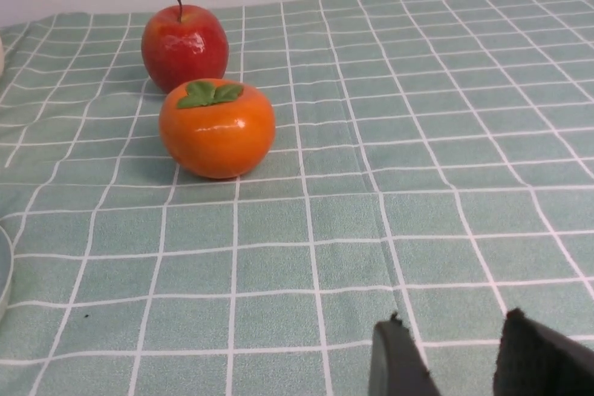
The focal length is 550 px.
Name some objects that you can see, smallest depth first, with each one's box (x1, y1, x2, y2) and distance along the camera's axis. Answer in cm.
orange persimmon: [158, 79, 276, 179]; 36.6 cm
red apple: [141, 0, 229, 93]; 46.5 cm

